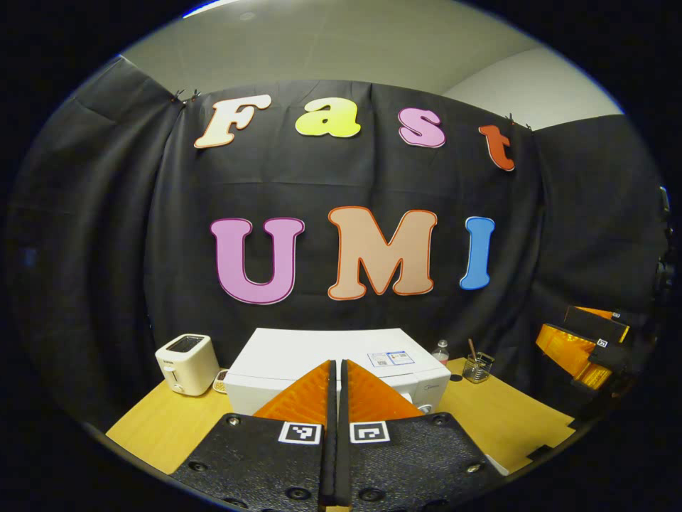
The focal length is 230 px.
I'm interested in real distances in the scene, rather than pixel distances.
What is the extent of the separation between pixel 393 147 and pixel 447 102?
463 millimetres

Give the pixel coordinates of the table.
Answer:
(166, 427)

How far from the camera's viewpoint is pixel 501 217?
732 millimetres

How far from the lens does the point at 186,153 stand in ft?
2.012

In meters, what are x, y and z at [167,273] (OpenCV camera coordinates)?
(-0.603, 0.065, 0.619)

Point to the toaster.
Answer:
(187, 363)

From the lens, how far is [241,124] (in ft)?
2.085

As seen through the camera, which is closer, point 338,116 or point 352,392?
point 352,392

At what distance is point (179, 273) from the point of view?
2.060ft

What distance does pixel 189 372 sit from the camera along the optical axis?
0.431 m

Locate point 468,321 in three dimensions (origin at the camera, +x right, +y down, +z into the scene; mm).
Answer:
(484, 276, 730)

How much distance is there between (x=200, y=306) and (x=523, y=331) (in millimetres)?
1354

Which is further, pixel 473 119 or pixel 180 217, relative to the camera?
pixel 473 119

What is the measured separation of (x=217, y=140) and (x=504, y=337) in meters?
1.470

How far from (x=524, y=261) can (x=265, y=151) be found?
1124 mm

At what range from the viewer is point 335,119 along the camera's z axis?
0.666 m

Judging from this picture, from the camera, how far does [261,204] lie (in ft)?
2.132

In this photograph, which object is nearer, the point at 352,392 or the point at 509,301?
the point at 352,392

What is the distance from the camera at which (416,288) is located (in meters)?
0.699
